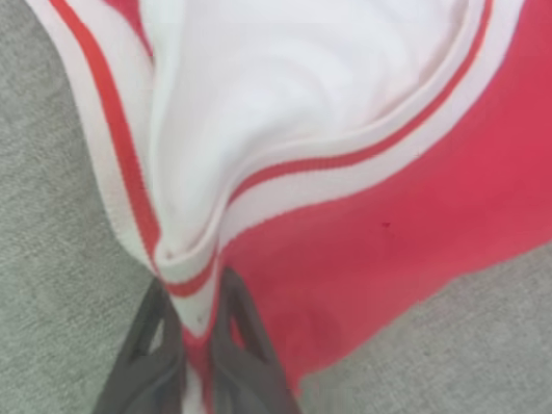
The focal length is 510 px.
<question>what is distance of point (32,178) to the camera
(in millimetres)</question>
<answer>Approximately 124 mm.</answer>
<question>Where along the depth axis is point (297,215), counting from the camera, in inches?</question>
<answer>Approximately 5.4 in.</answer>
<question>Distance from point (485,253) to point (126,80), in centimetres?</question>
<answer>Approximately 11.0 cm.</answer>
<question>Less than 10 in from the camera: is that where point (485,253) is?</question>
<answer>Yes.</answer>
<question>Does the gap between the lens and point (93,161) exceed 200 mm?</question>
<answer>No.</answer>
